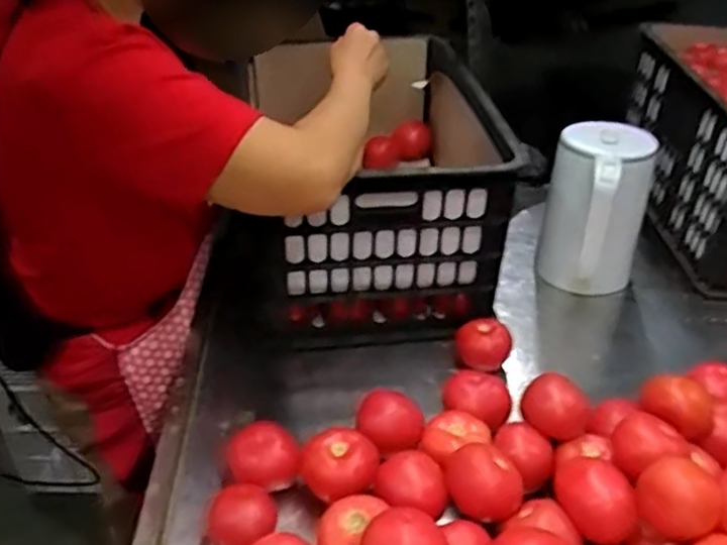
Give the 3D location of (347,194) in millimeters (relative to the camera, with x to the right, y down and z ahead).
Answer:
(-18, -88, 792)

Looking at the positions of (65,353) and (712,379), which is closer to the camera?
(712,379)

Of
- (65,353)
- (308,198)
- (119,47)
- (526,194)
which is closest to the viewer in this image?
(119,47)

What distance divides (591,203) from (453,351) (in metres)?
0.261

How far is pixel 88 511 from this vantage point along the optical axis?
168.3 centimetres

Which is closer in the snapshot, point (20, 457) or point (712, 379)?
point (712, 379)

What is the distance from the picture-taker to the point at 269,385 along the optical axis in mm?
919

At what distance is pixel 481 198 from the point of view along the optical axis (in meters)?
0.826

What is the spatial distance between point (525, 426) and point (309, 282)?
31.1 cm

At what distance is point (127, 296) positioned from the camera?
0.921 m

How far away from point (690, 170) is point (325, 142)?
2.191 feet

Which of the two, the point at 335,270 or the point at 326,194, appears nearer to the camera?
the point at 326,194

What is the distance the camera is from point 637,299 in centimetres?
104.4

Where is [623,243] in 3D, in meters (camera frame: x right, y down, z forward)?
(0.376, -0.042, 1.019)

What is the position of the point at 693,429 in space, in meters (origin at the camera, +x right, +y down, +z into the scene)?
(0.326, 0.155, 0.697)

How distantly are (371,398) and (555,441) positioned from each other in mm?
198

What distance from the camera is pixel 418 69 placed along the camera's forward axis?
1.211 m

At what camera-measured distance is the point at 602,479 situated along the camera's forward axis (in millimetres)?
627

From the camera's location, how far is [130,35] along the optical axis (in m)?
0.641

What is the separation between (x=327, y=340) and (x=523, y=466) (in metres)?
0.320

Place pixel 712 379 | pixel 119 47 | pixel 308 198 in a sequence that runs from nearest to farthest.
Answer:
pixel 119 47, pixel 308 198, pixel 712 379

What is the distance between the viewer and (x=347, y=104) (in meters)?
0.787

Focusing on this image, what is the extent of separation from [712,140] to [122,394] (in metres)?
0.898
